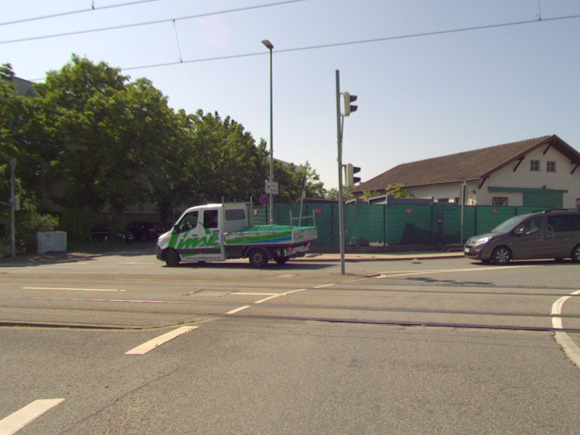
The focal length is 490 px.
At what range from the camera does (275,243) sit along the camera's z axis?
16.6 meters

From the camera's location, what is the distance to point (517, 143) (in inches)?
1485

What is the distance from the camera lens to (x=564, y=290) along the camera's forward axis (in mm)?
9848

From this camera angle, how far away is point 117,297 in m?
10.4

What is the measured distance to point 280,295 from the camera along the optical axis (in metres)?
9.89

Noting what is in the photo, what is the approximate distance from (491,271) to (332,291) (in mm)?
6134

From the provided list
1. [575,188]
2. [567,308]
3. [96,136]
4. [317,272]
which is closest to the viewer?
[567,308]

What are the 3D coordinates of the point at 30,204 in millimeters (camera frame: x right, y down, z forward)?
(-14672, -724, 29346)

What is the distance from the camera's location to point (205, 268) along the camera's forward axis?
711 inches

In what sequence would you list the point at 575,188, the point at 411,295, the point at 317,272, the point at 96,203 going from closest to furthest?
the point at 411,295
the point at 317,272
the point at 96,203
the point at 575,188

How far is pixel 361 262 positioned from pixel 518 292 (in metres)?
9.46

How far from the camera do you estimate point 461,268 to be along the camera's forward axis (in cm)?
1577

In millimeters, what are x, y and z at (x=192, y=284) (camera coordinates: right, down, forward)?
(-2411, 1636, 12571)

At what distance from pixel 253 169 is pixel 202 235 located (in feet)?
101

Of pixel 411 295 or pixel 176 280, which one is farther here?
pixel 176 280

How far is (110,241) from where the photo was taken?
107 ft

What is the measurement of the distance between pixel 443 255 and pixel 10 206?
24105mm

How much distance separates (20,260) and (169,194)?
13276 mm

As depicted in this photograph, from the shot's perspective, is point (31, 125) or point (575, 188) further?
point (575, 188)

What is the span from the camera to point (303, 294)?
991 cm

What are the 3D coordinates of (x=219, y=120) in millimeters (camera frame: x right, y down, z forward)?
(-6793, -9278, 48843)

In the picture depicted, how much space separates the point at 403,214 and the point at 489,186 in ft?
49.2

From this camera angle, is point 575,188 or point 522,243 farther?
point 575,188
